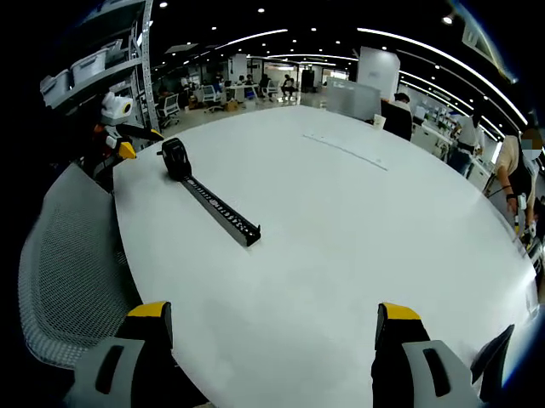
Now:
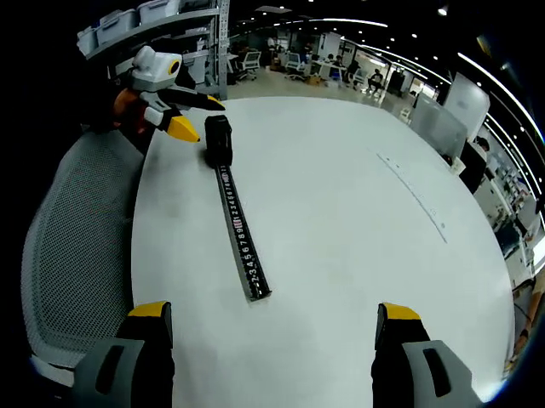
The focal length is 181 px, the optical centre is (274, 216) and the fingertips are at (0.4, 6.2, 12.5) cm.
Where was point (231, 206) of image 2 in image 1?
[206, 198]
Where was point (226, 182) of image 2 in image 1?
[194, 184]
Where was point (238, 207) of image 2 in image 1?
[212, 196]
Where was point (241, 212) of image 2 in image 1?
[214, 197]
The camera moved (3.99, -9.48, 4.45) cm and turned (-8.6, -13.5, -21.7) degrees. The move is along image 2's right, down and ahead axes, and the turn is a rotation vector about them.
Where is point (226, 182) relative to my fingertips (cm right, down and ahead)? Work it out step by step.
Same point in image 1: (194, 184)
Lens distortion: too large to triangulate
Estimated depth ≈ 28.4 cm
Right of the camera ≈ -7.8 cm
Down from the camera ≈ -5.5 cm
Offset = (right, down, depth) - fingertips = (-7.8, -5.5, 28.4) - (0.4, 6.2, 12.5) = (-8.2, -11.7, 15.9) cm
Between the fingers? no
